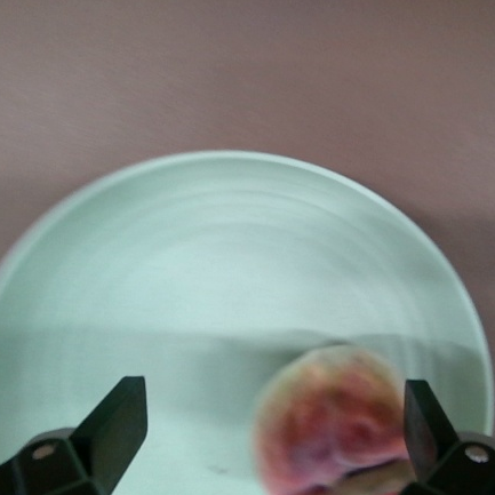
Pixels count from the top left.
Question: Given that the plate located at (192, 271) won't move, must the peach located at (329, 434) go left or right to reach it?
Answer: left

Question: With the plate located at (192, 271) as the fixed target, is the peach located at (329, 434) moved down or up in the image?
Answer: up

Question: Would moving the gripper ahead by 2 cm carry its fingertips past the plate located at (192, 271)? Write 1 for yes and 0 for no.
Answer: 0

